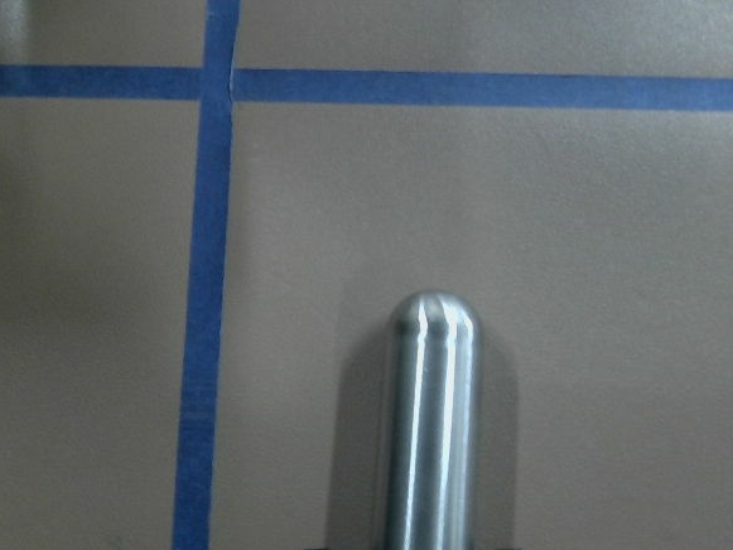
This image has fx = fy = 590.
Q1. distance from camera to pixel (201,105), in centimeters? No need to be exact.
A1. 17

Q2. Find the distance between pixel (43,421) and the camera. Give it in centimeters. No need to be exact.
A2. 16

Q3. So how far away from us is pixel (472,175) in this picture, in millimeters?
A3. 162

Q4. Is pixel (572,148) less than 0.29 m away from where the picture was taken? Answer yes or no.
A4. Yes

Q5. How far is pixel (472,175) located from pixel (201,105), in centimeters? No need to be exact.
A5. 8

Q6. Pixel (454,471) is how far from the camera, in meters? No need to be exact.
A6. 0.14

